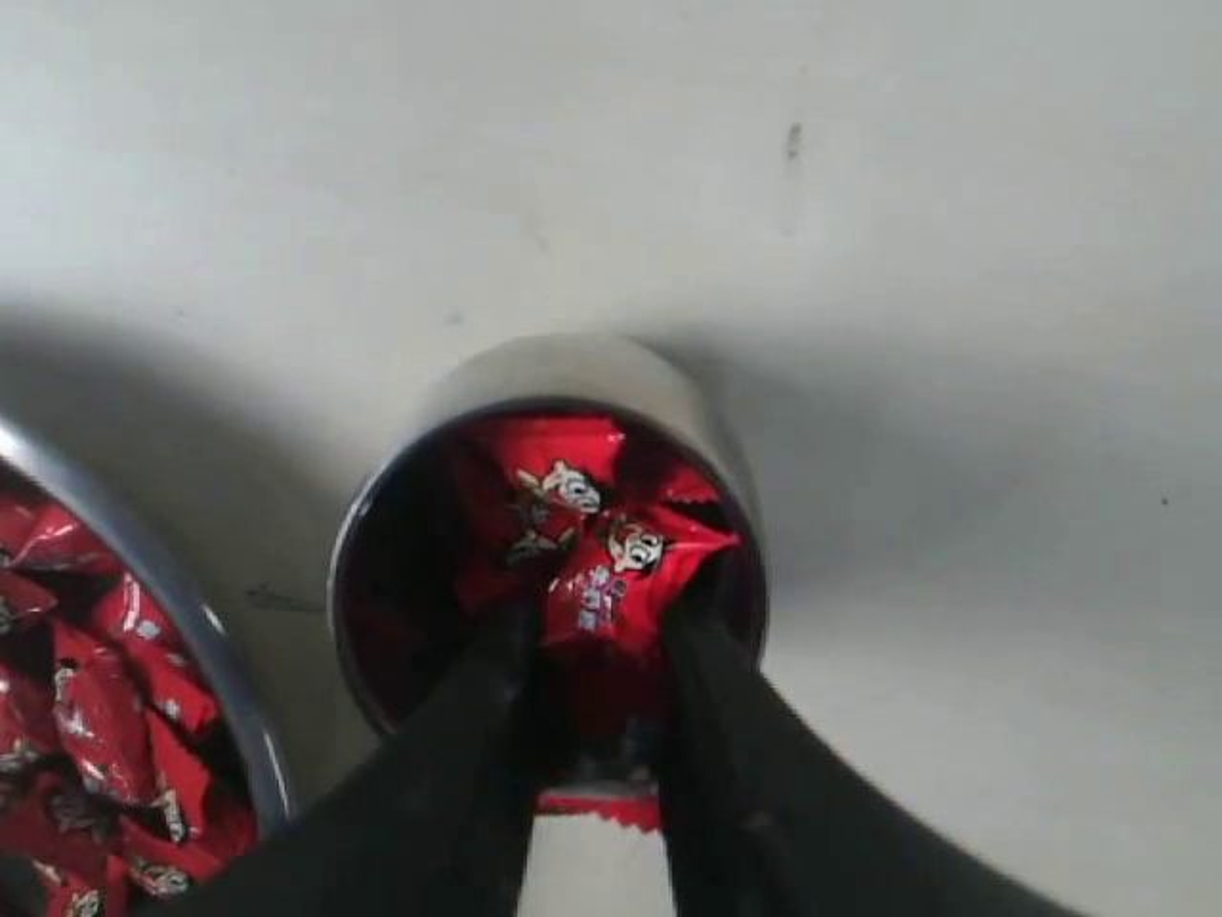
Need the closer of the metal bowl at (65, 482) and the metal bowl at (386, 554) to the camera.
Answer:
The metal bowl at (386, 554).
